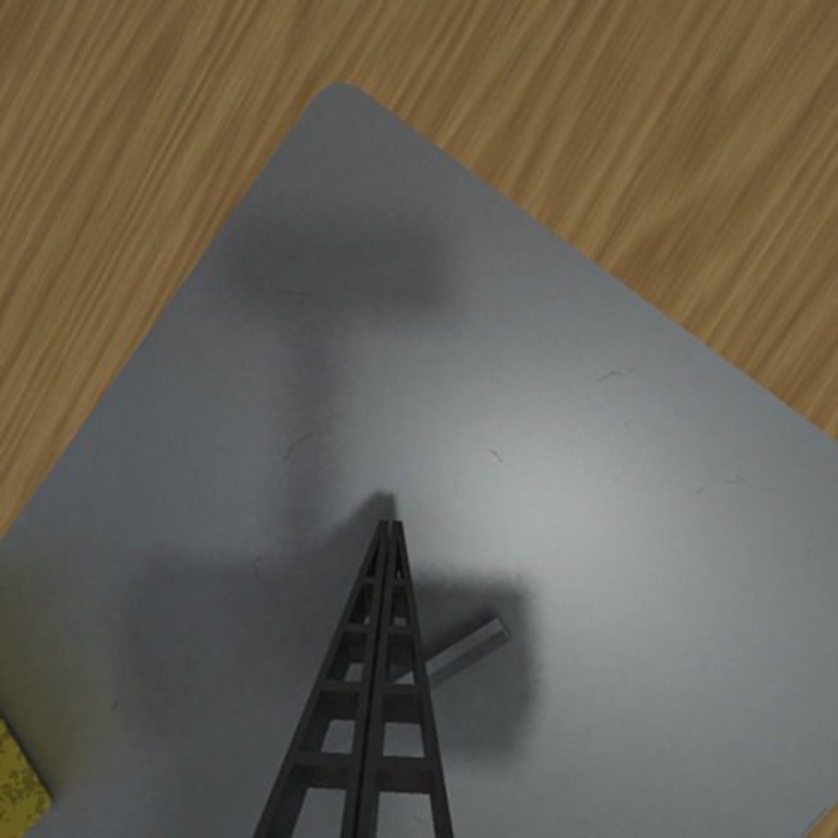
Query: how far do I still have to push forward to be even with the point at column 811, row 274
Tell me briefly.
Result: It's 6.1 centimetres.
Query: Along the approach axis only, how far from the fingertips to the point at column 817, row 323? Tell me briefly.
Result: Around 5.1 centimetres to go.
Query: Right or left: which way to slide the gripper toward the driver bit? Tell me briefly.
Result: I'd say right.
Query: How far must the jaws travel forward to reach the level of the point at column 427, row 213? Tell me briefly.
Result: I'd say 7.6 centimetres.
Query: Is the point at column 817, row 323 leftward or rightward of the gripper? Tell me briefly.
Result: Hmm, right.
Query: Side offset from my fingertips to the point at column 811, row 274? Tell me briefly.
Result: Probably 13.5 centimetres right.
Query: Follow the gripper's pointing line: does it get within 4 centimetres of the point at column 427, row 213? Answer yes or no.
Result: No.
